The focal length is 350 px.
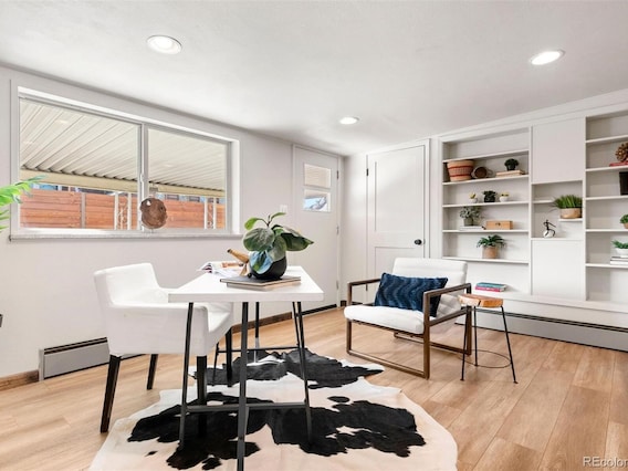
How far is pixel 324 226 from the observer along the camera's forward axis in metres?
4.97

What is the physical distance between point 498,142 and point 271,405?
3.83 meters

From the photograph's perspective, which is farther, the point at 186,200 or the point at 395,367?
the point at 186,200

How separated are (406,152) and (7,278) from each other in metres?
4.23

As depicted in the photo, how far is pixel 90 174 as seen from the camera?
292 cm

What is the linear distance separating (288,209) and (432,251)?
73.0 inches

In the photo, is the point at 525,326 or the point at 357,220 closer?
the point at 525,326

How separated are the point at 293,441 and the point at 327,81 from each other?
8.02ft

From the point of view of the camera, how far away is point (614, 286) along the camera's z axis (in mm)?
3398

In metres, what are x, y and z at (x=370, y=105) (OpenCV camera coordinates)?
(0.52, -1.21, 3.28)

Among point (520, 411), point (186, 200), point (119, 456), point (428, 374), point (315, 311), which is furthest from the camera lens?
point (315, 311)

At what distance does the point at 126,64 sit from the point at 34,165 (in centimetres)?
110

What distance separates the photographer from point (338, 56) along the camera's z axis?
7.79 feet

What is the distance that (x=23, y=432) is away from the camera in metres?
1.78

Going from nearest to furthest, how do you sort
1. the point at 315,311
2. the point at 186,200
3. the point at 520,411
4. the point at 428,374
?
the point at 520,411
the point at 428,374
the point at 186,200
the point at 315,311

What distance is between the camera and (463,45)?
2275mm

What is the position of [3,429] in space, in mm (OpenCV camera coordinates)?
(-1660, 1037, 1814)

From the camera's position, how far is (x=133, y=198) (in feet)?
10.3

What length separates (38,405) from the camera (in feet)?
6.83

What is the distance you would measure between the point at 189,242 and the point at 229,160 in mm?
1086

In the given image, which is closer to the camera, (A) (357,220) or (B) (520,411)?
(B) (520,411)

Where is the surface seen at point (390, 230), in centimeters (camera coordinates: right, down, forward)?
(102, -7, 475)

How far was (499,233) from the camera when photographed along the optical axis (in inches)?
160
